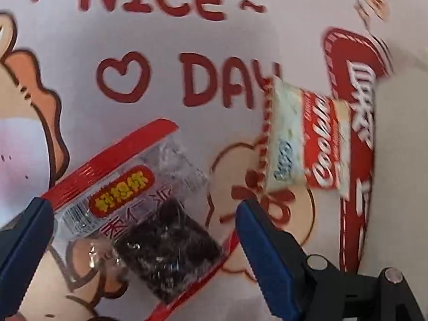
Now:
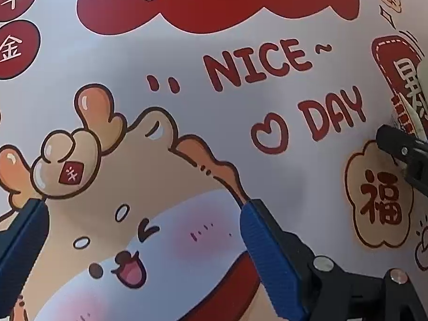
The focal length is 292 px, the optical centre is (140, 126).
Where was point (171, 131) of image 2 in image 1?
[8, 41]
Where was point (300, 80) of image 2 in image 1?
[198, 29]
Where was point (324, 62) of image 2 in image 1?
[245, 21]
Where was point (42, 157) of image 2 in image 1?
out of view
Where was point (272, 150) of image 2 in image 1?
[117, 95]
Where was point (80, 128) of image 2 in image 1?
out of view
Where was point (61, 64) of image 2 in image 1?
out of view
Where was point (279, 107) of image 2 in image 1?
[151, 49]
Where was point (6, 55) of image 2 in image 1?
out of view
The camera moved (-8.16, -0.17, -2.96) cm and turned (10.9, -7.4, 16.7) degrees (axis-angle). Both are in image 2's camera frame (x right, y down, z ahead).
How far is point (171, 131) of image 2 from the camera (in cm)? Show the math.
Same point in image 1: (8, 41)
Lens distortion: too large to triangulate
Depth by eye ≈ 19.2 cm
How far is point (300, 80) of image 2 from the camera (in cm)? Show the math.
Same point in image 1: (198, 29)
Lens distortion: too large to triangulate
Depth by eye ≈ 20.1 cm
